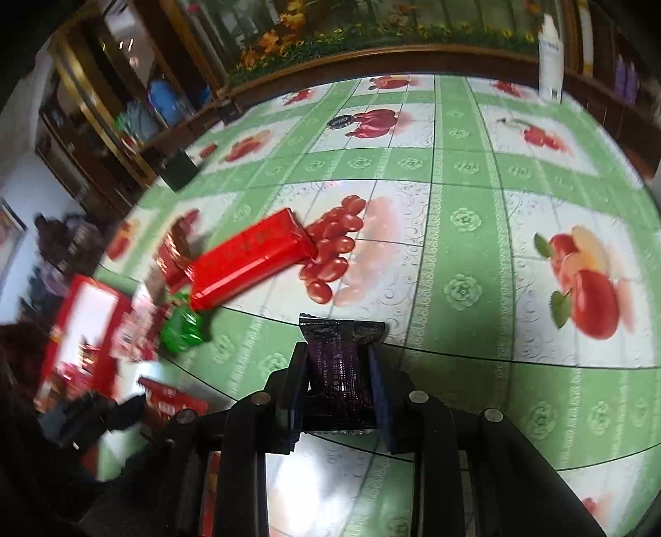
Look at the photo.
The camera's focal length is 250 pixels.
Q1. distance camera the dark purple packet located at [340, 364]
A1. 110 millimeters

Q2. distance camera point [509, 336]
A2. 113 millimeters

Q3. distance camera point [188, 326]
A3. 160 millimeters

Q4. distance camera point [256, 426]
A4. 63 millimeters

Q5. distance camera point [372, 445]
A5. 108 millimeters

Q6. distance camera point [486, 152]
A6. 189 millimeters

